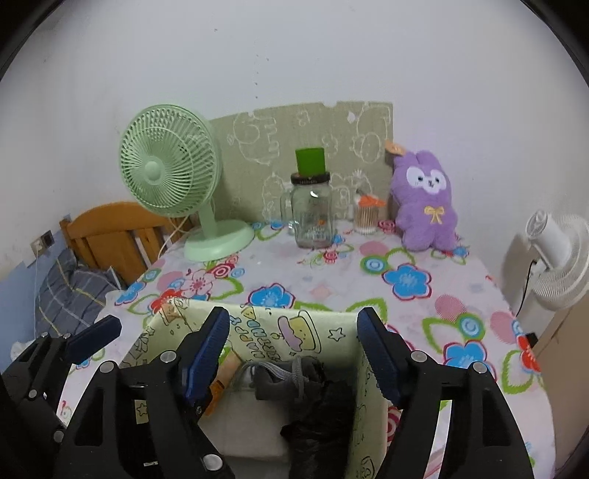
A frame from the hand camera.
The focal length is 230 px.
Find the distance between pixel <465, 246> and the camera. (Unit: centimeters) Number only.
37.6
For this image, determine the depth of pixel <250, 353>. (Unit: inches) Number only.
7.8
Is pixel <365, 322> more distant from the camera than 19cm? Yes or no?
no
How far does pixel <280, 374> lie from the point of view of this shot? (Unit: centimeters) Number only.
15.4
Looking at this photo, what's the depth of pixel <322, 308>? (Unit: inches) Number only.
11.9
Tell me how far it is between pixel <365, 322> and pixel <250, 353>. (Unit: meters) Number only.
0.137
